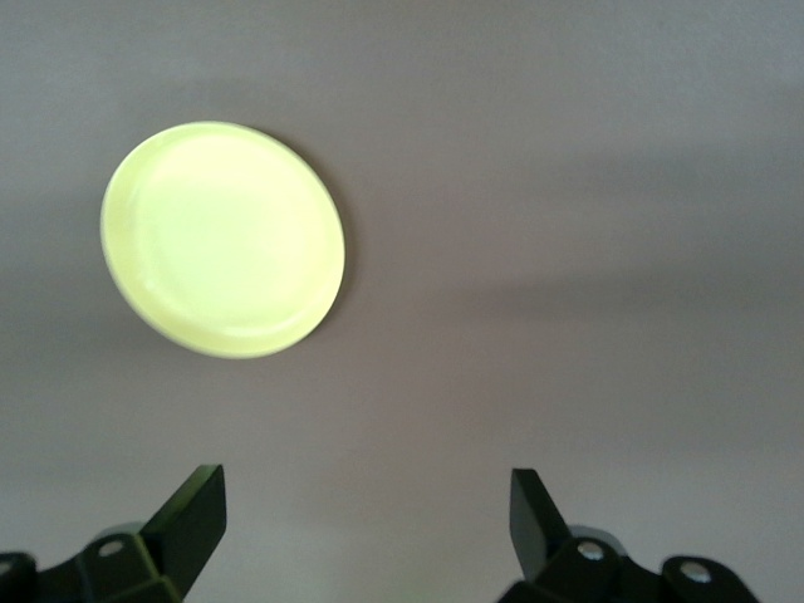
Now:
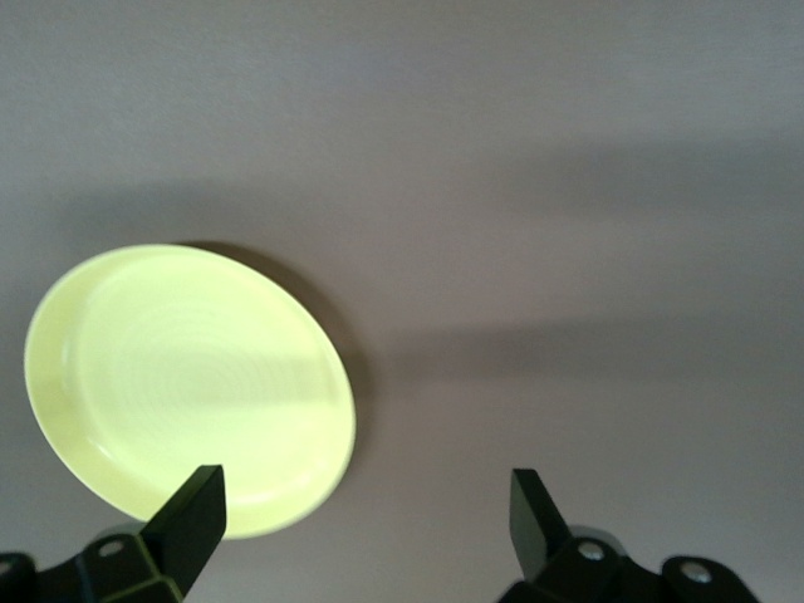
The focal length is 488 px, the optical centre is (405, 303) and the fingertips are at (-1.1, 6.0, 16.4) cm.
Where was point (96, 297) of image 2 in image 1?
[167, 155]
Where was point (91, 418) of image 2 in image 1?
[142, 256]
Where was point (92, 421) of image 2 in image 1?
[142, 259]
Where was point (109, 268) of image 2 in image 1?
[183, 136]
